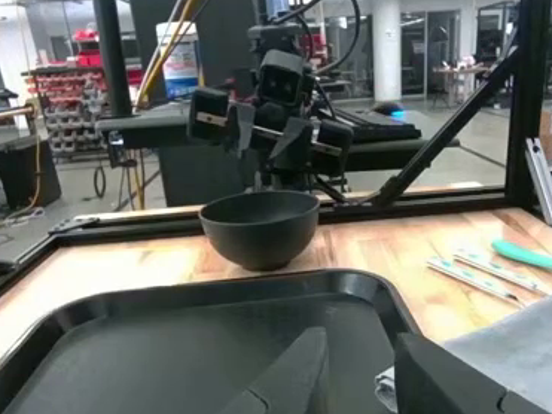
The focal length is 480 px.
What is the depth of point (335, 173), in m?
0.589
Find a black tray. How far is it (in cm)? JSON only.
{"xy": [133, 350], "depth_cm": 45.4}
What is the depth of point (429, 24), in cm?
446.7
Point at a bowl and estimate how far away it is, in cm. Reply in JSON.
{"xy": [265, 236], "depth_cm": 54.8}
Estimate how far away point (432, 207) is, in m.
0.754
